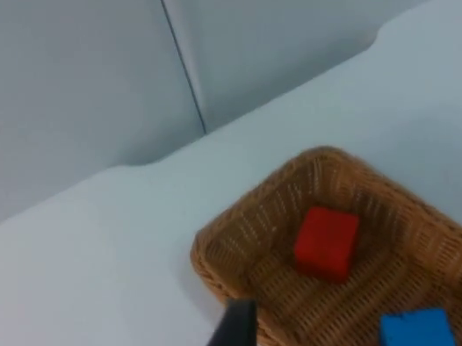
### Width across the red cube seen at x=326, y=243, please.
About 2.0 inches.

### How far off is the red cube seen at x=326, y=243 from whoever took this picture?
The camera is 19.0 inches from the red cube seen at x=326, y=243.

